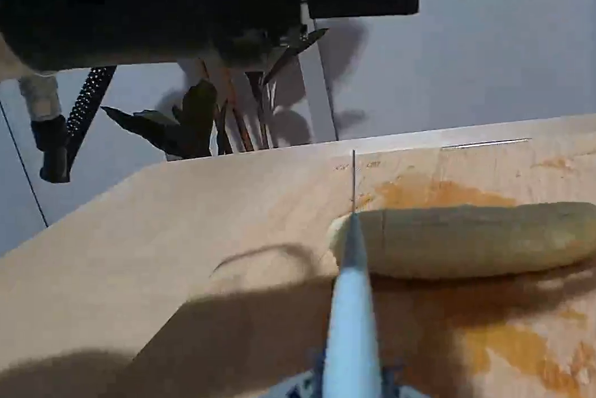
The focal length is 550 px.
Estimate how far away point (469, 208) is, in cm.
23.0
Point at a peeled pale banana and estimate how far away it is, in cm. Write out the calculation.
Location: (466, 240)
Opposite edges: (484, 206), (487, 276)
Size in pixels = √((487 - 484)² + (276 - 206)²) = 70 px
Actual size ≈ 2.8 cm
Depth = focal length · actual size / size in pixels = 550 · 2.8 / 70 = 22.0 cm
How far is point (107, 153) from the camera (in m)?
1.934
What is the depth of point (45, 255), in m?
0.408
